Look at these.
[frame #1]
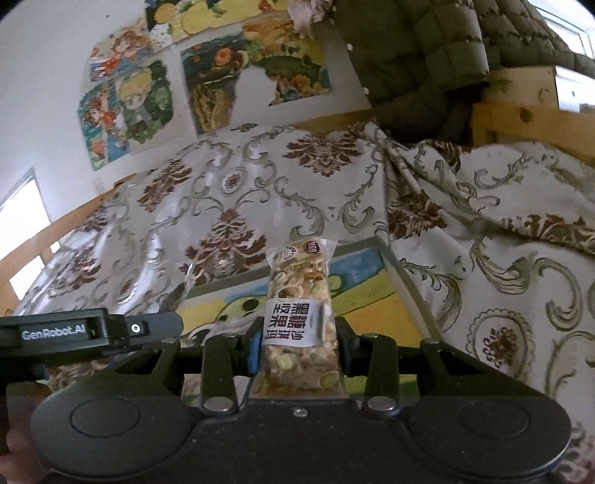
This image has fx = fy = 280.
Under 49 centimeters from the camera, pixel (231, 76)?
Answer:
No
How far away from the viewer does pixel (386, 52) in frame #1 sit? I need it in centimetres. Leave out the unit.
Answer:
51.4
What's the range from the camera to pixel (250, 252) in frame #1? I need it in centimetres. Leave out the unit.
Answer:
47.6
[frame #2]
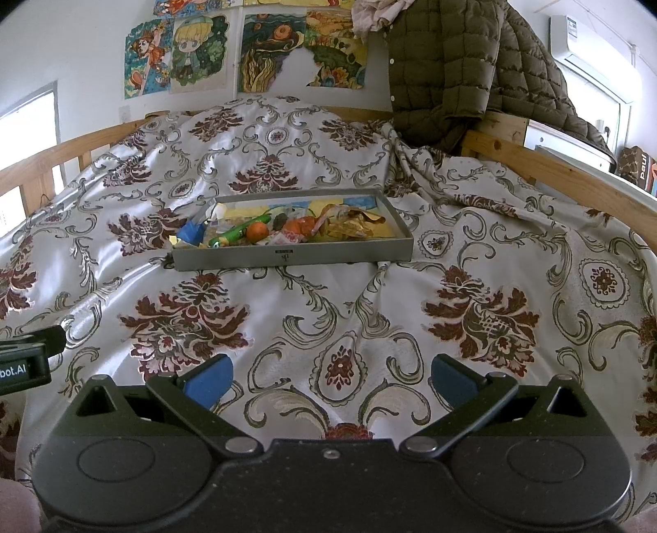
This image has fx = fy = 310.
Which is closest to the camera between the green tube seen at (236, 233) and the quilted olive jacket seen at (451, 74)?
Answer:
green tube
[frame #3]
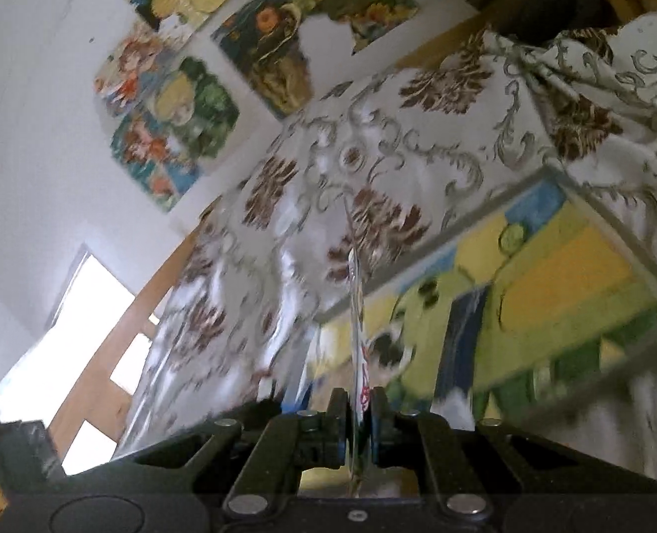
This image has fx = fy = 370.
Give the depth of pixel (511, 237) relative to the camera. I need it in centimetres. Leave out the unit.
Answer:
34.6
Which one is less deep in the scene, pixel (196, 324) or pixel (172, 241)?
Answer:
pixel (196, 324)
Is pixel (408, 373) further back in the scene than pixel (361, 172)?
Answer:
No
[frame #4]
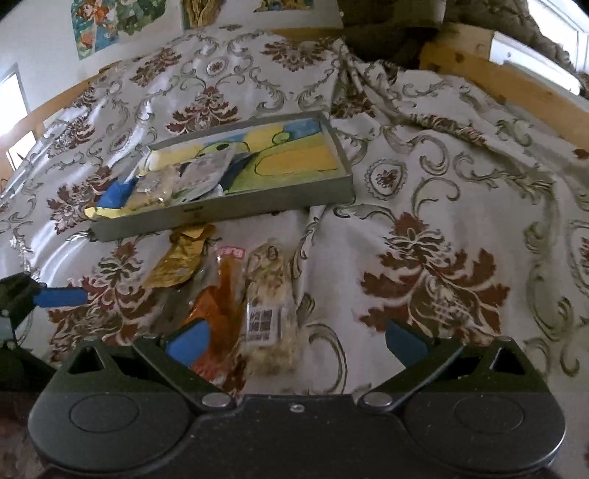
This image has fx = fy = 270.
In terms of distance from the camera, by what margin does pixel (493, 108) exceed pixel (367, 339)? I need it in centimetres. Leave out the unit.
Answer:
9.6
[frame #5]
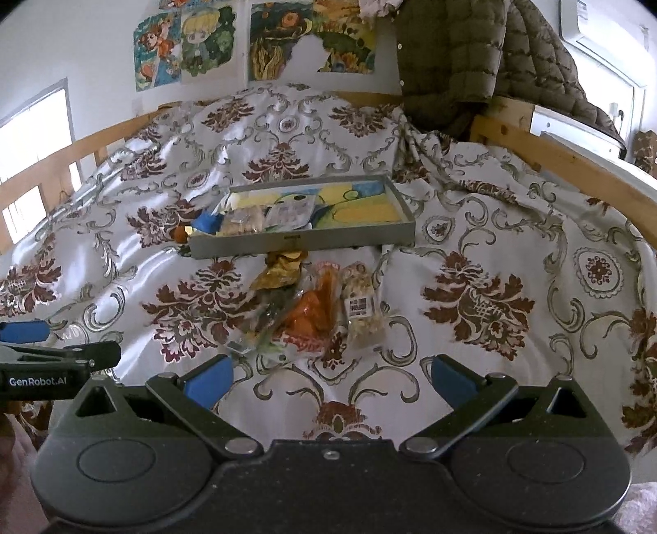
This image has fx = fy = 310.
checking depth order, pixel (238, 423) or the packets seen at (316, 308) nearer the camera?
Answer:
pixel (238, 423)
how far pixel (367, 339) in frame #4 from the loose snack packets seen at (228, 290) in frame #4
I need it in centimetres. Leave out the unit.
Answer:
12.6
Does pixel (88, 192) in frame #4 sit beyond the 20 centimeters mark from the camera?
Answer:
Yes
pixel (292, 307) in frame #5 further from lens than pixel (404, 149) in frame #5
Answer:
No
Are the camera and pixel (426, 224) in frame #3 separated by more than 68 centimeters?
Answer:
No
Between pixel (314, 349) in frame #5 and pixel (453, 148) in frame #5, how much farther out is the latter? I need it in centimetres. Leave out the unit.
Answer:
32.1
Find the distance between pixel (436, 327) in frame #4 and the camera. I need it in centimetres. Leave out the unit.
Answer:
21.1
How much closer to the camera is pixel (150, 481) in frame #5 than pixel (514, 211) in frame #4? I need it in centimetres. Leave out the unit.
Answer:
18.2
